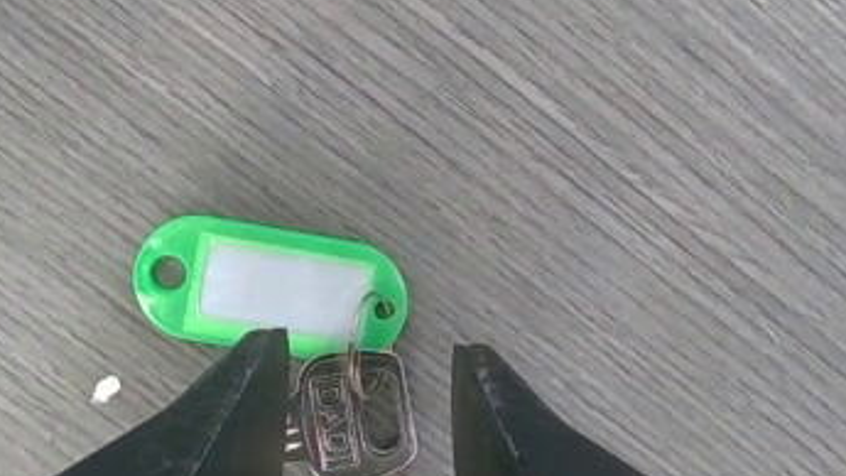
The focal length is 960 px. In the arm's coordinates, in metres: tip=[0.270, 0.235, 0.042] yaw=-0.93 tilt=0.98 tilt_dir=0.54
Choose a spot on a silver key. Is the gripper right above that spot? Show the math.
Silver key: at (354, 437)
Spot straight below the gripper: (346, 367)
Error right in the image ≈ 0.002 m
Error up in the image ≈ -0.013 m
Image right, in the arm's axes = (cos(yaw), sin(yaw)) = (cos(-0.93), sin(-0.93)) = (0.598, -0.802)
Image up, in the arm's axes = (-sin(yaw), cos(yaw)) = (0.802, 0.598)
Move = error right × image right + error up × image up = 0.002 × (0.598, -0.802) + (-0.013) × (0.802, 0.598) = (-0.009, -0.009) m
Target = tip + move = (0.270, 0.235) + (-0.009, -0.009) = (0.261, 0.226) m
Length of the move = √((-0.009)² + (-0.009)²) = 0.013 m
Lined up (within 0.02 m)? 0.013 < 0.02, so yes
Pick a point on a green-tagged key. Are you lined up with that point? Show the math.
Green-tagged key: at (217, 280)
Spot straight below the gripper: (346, 367)
Error right in the image ≈ -0.024 m
Error up in the image ≈ 0.015 m
Image right, in the arm's axes = (cos(yaw), sin(yaw)) = (cos(-0.93), sin(-0.93)) = (0.598, -0.802)
Image up, in the arm's axes = (-sin(yaw), cos(yaw)) = (0.802, 0.598)
Move = error right × image right + error up × image up = -0.024 × (0.598, -0.802) + 0.015 × (0.802, 0.598) = (-0.002, 0.028) m
Target = tip + move = (0.270, 0.235) + (-0.002, 0.028) = (0.268, 0.263) m
Length of the move = √((-0.002)² + 0.028²) = 0.028 m
Lined up (within 0.02 m)? 0.028 ≥ 0.02, so no
